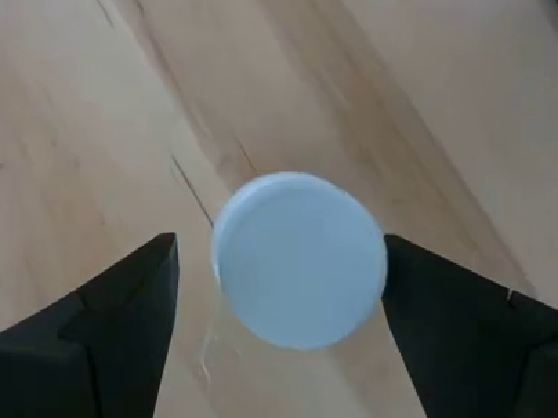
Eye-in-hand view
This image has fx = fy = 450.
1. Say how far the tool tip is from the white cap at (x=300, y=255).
Close to 13 millimeters.
